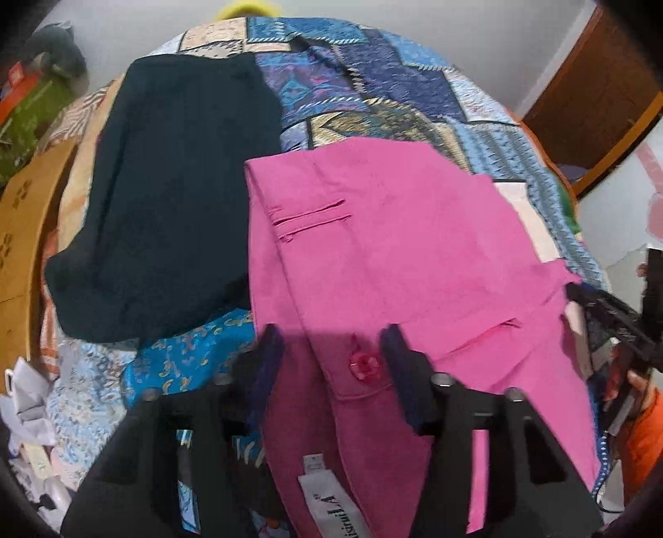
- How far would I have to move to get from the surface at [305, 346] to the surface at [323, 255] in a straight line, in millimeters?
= 49
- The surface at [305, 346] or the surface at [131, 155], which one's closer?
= surface at [305, 346]
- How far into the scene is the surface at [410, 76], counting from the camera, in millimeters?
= 357
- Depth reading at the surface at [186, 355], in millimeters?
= 161
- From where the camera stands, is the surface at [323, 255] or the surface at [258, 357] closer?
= surface at [258, 357]
